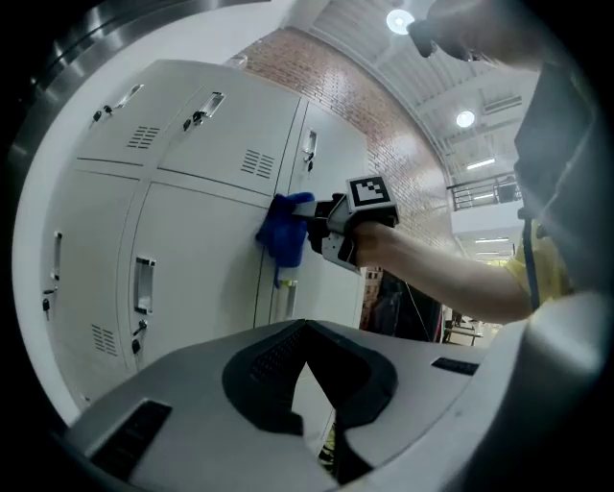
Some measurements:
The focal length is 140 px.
What's the depth of point (229, 193) in this frame?
=> About 269 millimeters.
Is point (279, 317) nearer the camera than point (325, 184), or is it the reverse?
=> Point (279, 317).
does point (331, 282) sit further than 500 millimeters away from the lens
Write 1 for yes and 0 for no.
=> 0
Is point (316, 147) less than 900 millimeters out from the lens? Write 1 for yes and 0 for no.
=> 1
what's the real distance point (229, 193) to point (316, 147)
=> About 288 millimeters.
